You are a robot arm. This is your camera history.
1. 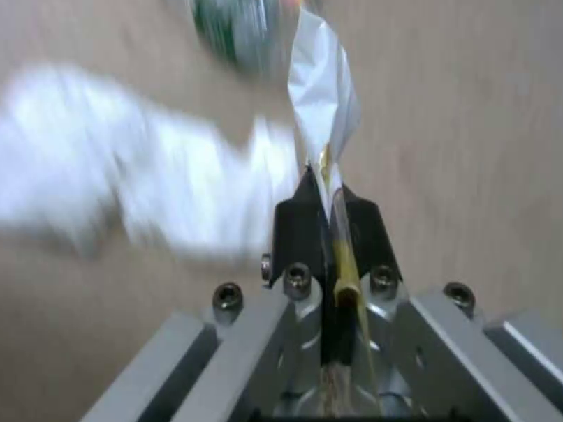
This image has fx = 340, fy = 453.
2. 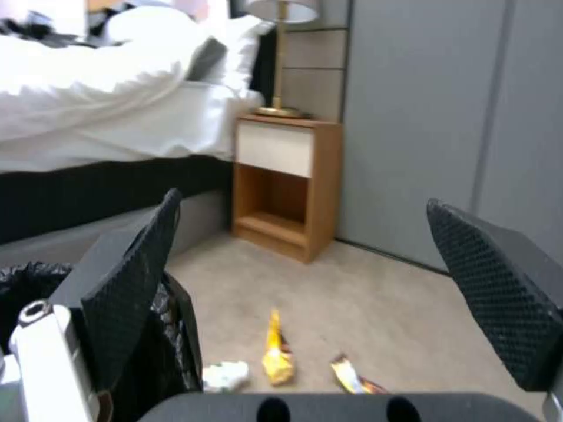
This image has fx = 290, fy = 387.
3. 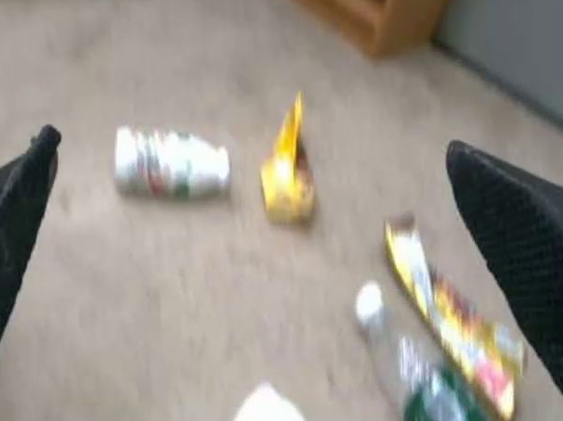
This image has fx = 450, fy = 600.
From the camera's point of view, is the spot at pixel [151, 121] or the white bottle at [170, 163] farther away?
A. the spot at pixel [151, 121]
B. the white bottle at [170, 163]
A.
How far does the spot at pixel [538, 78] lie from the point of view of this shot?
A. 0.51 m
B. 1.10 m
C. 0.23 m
B.
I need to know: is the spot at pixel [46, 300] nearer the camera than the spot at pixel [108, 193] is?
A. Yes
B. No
A.
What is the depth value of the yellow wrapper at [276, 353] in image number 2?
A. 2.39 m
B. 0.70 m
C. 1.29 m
B.
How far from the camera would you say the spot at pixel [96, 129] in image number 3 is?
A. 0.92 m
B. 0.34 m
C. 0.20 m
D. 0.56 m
D.
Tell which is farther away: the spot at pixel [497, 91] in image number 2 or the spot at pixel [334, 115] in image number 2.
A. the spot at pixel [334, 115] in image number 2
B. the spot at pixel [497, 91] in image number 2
A.
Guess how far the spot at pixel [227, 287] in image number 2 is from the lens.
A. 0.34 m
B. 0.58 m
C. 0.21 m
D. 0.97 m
D.
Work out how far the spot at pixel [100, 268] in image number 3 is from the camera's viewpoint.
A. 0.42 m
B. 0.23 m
A.
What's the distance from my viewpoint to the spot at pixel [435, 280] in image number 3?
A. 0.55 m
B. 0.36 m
A.
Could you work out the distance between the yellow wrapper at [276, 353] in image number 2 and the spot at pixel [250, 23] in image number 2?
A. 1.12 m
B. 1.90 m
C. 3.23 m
A.
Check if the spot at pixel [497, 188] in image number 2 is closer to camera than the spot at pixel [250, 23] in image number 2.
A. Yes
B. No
A.
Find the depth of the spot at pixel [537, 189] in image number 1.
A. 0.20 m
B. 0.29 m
A.
